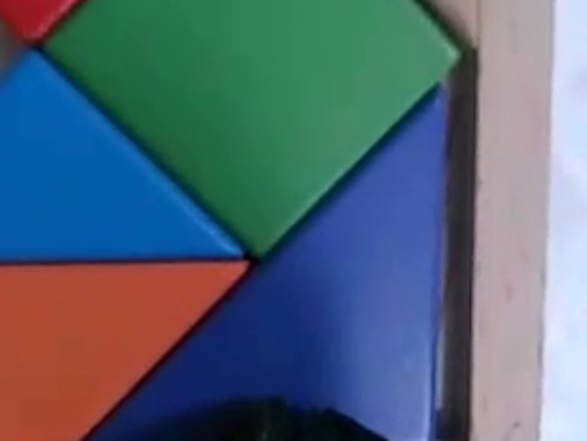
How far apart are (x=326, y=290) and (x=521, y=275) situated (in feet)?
0.080

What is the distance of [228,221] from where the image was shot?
117 millimetres

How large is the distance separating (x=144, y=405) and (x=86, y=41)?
0.144ft

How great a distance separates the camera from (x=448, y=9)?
0.378 feet

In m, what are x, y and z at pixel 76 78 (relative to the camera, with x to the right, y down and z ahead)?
(-0.024, -0.016, 0.113)

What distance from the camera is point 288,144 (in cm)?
11.6

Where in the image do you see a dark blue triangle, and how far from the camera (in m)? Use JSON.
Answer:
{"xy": [352, 315], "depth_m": 0.121}

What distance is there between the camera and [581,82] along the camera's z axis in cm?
12.7

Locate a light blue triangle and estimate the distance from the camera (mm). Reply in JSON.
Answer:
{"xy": [26, 180], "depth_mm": 114}

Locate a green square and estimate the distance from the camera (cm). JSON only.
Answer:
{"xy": [256, 48], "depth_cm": 11.4}

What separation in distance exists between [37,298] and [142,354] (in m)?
0.014

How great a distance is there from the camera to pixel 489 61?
116 mm

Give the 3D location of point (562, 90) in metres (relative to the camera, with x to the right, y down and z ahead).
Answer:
(0.035, -0.017, 0.127)

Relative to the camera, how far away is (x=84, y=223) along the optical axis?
0.115 m

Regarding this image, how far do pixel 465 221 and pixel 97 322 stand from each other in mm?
47

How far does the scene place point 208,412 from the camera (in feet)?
0.399

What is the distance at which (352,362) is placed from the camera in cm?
12.2
